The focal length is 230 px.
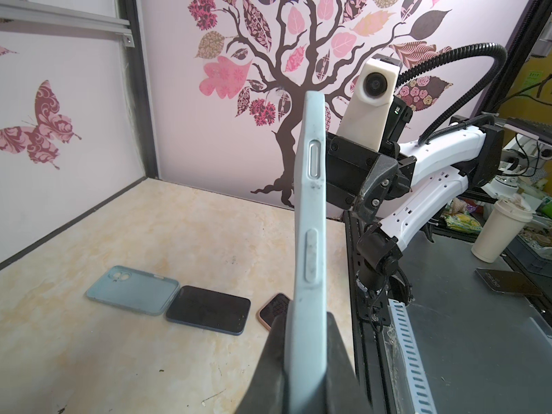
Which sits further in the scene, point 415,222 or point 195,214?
point 195,214

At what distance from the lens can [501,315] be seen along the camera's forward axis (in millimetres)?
532

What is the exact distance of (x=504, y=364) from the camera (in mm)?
436

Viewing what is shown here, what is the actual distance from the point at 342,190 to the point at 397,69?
119 millimetres

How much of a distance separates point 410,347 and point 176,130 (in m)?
0.91

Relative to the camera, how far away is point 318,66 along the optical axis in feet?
2.19

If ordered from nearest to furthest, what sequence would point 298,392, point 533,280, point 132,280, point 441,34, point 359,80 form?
point 298,392 → point 359,80 → point 132,280 → point 441,34 → point 533,280

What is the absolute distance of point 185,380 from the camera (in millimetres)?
386

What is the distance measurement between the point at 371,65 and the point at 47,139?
75.2cm

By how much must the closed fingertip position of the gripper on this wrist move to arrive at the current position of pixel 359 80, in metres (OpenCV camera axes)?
(0.069, -0.158, 0.111)

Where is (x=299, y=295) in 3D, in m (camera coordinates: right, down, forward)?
(0.008, 0.026, 0.073)

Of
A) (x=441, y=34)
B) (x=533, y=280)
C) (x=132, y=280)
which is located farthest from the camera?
(x=533, y=280)

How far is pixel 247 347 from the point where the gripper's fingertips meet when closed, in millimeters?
391

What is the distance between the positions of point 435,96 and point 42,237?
3.650ft

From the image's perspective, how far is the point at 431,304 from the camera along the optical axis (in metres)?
0.54

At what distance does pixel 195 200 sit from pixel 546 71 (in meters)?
1.05

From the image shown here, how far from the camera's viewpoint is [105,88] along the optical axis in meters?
0.72

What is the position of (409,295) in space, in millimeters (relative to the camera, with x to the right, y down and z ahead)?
(333, 205, 549)

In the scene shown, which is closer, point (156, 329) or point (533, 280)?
point (156, 329)

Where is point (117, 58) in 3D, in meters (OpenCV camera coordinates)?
(-0.469, -0.417, 0.729)

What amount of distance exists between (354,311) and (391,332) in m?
0.08

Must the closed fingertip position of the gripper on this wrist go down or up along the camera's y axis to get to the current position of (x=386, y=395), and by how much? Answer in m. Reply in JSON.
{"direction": "down", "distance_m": 0.253}

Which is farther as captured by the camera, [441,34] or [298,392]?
[441,34]

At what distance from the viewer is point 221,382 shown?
38.7 centimetres

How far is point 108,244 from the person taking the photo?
60.0cm

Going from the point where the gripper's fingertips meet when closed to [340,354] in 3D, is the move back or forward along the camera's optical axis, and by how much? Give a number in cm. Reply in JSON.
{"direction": "back", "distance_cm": 2.6}

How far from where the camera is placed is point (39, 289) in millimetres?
493
